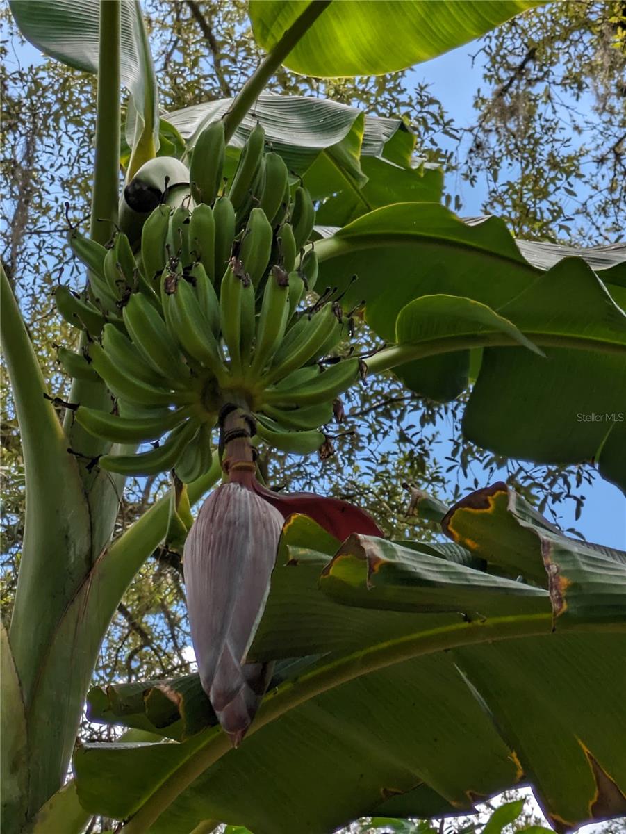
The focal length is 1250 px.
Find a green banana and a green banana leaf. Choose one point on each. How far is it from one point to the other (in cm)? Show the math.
Green banana: pixel (128, 425), depth: about 143.4 cm
Green banana leaf: pixel (326, 150), depth: about 203.4 cm
Gap across the image: about 50.4 cm
Depth gap = 203.4 - 143.4 = 60.0 cm
Distance = sqrt(gap across the image^2 + depth gap^2) = sqrt(50.4^2 + 60.0^2) = 78.4 cm
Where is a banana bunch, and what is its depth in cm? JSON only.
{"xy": [208, 312], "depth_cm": 142.1}
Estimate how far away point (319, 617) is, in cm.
137.0
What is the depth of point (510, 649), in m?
1.469
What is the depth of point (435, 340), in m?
1.844
